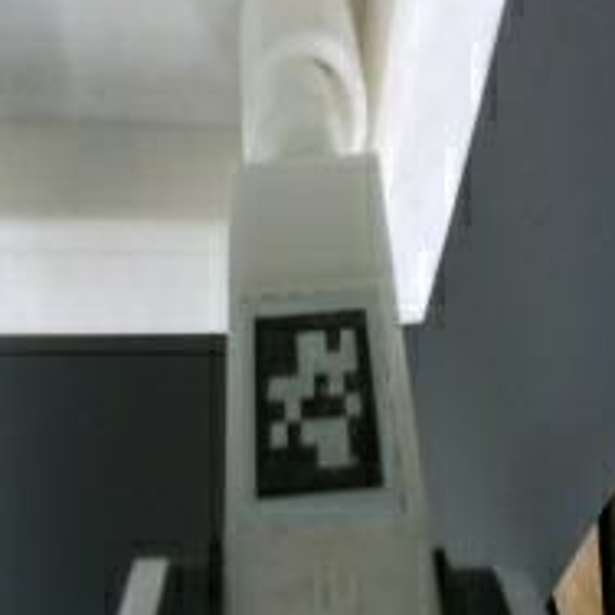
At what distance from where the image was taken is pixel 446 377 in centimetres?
23.9

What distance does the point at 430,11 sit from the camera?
0.128 meters

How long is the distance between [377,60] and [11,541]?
233 millimetres

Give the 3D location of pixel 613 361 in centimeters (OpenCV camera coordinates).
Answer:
(14.3, 1.4, 24.7)

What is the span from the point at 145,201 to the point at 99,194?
13 mm

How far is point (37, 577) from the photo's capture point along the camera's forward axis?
0.277 m

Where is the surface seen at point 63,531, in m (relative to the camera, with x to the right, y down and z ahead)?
(-0.124, 0.064, 0.260)

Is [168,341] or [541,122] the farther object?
[168,341]

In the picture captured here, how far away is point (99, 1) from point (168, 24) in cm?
1.9

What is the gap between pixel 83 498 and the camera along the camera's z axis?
24.9 centimetres

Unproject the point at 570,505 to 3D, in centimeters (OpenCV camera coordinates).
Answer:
(15.2, 6.4, 30.3)

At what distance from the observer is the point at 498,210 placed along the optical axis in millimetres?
198

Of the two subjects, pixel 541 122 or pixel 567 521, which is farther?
pixel 567 521

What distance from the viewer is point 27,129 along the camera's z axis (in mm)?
155

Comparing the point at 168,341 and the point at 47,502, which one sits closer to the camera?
the point at 168,341

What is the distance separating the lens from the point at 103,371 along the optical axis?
0.212 m

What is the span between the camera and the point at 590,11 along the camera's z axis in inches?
6.54

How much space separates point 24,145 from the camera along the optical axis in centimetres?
15.2

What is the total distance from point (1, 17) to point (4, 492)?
0.486 ft

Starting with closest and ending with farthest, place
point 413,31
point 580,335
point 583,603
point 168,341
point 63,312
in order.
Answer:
point 413,31 < point 63,312 < point 168,341 < point 580,335 < point 583,603

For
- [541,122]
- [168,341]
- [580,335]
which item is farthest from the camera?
[580,335]

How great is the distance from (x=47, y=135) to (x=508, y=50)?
14.4cm

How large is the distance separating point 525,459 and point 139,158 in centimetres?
21.7
